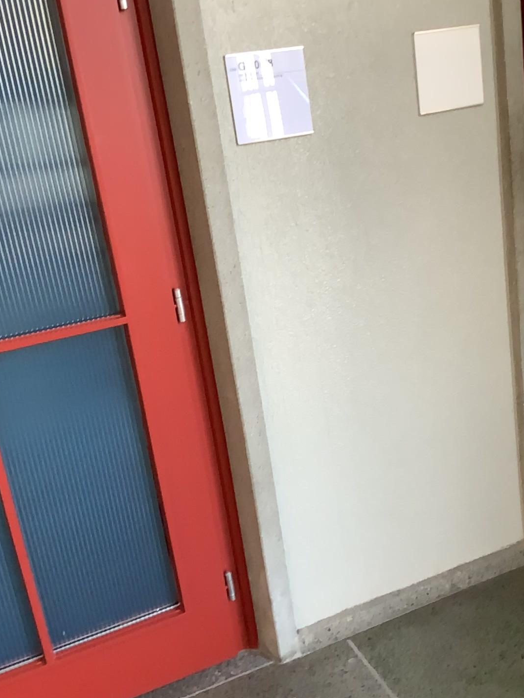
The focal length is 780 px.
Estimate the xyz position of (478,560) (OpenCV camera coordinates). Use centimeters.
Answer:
(71, 70, 257)

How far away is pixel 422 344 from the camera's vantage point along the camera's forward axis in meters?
2.31

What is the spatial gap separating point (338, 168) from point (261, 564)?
115 centimetres

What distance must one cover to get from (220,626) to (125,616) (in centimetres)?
30

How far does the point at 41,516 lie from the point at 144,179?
36.0 inches

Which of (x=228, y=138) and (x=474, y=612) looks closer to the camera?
(x=228, y=138)

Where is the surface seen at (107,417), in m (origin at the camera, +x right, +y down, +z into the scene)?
(-0.41, 0.18, 2.08)

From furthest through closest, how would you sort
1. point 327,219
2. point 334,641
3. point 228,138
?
point 334,641, point 327,219, point 228,138

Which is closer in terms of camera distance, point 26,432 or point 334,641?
point 26,432

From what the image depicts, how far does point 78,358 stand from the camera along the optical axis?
6.63ft

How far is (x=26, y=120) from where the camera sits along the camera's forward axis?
186 centimetres

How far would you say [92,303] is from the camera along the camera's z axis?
6.59 ft

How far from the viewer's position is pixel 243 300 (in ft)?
6.77

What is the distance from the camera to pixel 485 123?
7.27ft

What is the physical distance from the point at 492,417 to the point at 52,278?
1411 mm

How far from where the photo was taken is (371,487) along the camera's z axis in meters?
2.36

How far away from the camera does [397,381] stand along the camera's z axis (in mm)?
2309

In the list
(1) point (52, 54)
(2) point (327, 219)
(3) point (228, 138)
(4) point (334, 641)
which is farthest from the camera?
(4) point (334, 641)

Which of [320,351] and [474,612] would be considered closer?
[320,351]

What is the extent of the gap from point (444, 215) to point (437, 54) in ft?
1.47

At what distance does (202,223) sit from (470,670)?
1429 millimetres

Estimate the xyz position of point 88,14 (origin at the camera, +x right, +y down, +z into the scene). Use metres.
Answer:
(-0.41, -0.79, 1.83)

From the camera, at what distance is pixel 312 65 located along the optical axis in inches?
78.5
